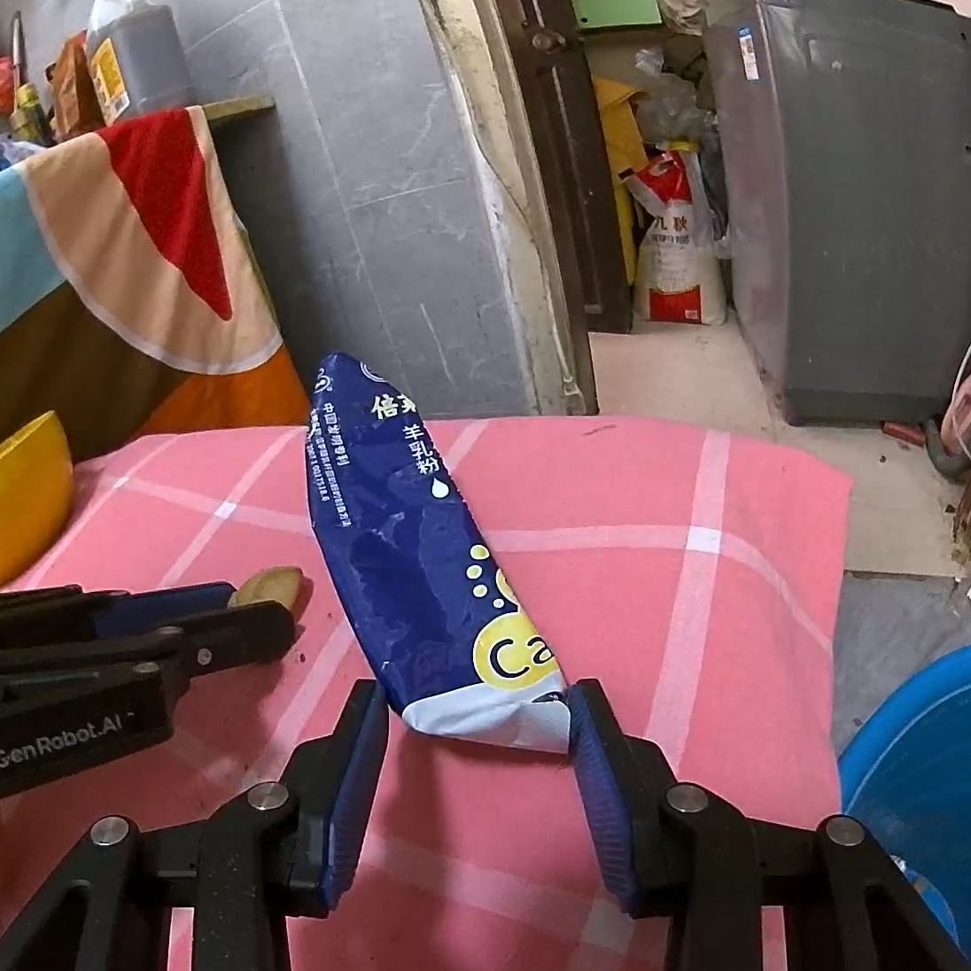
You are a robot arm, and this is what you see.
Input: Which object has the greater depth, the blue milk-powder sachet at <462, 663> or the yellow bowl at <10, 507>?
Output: I think the yellow bowl.
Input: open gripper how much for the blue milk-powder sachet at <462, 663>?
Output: I'd say 1.7 inches.
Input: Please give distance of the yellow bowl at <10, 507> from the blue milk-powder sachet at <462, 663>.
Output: My estimate is 11.2 inches.
